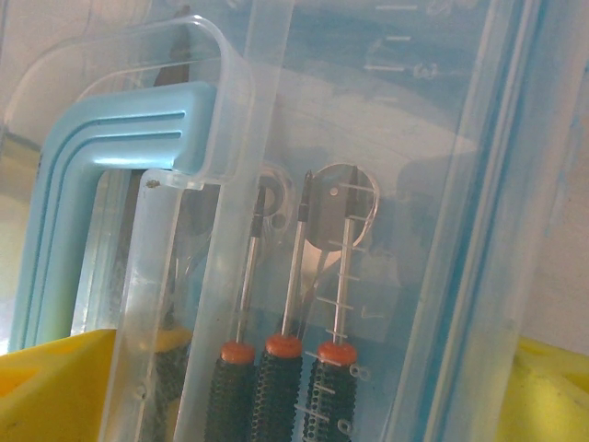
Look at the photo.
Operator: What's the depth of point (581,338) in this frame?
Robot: 149mm.
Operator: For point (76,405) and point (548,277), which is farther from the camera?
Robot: Point (548,277).
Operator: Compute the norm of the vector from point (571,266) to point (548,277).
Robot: 10mm.
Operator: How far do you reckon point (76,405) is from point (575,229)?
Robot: 183mm.
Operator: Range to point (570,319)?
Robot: 150mm.
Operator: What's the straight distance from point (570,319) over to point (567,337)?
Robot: 8mm.
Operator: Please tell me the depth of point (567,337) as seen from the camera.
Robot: 151mm.
